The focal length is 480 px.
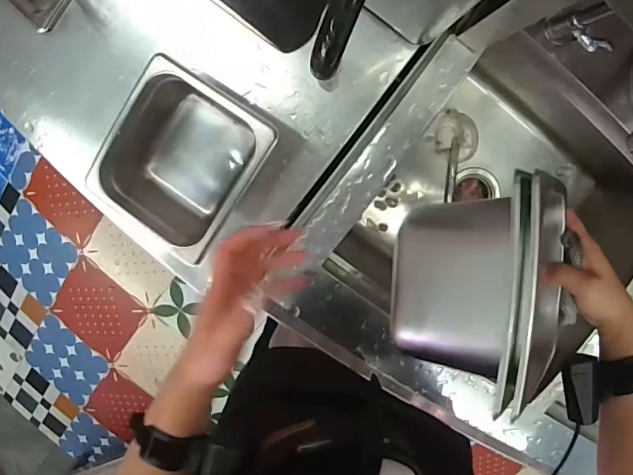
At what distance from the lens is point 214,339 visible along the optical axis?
33.6 cm

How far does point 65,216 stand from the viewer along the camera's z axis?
149.1 centimetres

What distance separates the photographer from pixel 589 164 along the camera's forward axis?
77.3 centimetres

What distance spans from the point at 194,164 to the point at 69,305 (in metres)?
1.321

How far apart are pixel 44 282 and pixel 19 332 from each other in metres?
0.310

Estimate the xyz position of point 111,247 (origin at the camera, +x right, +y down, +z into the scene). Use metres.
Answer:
(-0.691, 0.056, 1.513)

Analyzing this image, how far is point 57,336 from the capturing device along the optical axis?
163.8 centimetres

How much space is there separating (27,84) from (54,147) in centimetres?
10.4

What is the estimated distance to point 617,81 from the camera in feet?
1.764

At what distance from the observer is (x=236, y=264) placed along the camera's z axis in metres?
0.362

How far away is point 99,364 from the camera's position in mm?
1648

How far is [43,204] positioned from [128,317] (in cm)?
50.2

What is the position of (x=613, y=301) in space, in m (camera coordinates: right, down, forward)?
(0.264, 0.071, 0.366)

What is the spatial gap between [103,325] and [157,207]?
1253mm

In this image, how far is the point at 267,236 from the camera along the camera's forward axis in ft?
1.225

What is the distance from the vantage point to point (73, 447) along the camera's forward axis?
1.807 metres

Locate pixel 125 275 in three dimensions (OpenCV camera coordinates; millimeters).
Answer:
(-645, 149, 1530)
